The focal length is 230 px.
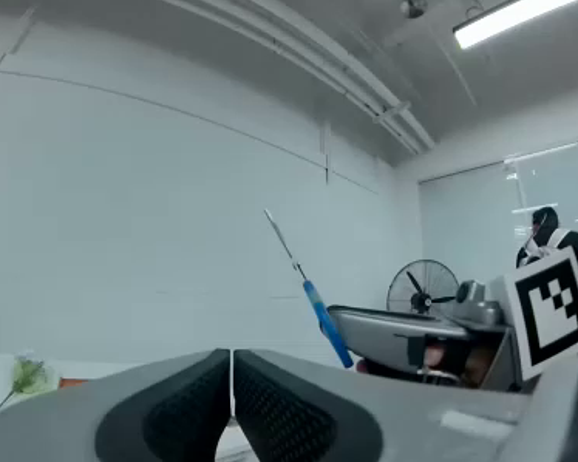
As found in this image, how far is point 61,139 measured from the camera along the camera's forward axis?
78.6cm

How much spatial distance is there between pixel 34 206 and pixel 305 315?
182.2 cm

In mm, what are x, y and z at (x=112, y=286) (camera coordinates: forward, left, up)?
(895, 839, -274)

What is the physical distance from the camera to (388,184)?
2979 millimetres

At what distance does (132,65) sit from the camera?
3.543 feet

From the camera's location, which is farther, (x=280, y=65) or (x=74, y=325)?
(x=280, y=65)

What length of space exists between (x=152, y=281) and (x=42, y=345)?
25.21 inches

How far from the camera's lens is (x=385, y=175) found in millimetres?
2956

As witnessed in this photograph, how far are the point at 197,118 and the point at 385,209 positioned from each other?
2.306m

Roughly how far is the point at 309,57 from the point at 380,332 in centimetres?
196.7

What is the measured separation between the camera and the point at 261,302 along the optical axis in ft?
4.824

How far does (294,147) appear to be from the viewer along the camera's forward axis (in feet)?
6.214

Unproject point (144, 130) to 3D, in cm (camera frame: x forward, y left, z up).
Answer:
(110.1, 79.5, 59.2)

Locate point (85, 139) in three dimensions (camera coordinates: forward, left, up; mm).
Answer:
(876, 1025, 499)

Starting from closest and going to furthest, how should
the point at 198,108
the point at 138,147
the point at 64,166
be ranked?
1. the point at 64,166
2. the point at 138,147
3. the point at 198,108

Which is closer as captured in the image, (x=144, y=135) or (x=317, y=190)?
(x=144, y=135)

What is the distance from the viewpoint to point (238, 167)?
4.911 ft

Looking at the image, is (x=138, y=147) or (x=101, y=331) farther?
(x=138, y=147)

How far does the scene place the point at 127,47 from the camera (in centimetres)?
106.3

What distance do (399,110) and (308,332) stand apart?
2154mm

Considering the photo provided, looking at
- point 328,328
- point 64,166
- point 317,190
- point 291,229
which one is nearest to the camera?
point 328,328

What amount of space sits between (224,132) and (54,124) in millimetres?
1038

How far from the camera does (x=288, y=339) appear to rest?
158.0 centimetres
